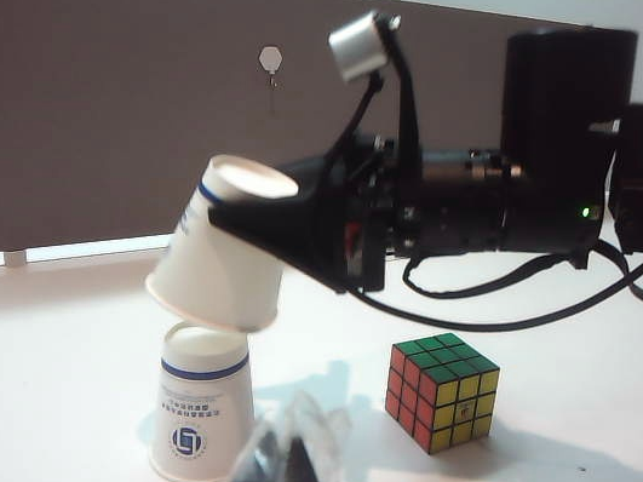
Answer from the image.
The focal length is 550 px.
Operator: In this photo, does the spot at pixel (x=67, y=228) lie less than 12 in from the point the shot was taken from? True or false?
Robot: false
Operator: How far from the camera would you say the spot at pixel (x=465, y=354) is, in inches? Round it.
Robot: Looks like 16 in.
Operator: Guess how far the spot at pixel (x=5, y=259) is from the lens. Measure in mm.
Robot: 644 mm from the camera.
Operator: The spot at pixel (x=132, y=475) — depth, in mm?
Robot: The camera is 355 mm from the spot at pixel (x=132, y=475).
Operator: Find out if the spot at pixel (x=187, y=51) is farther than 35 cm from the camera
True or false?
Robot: true
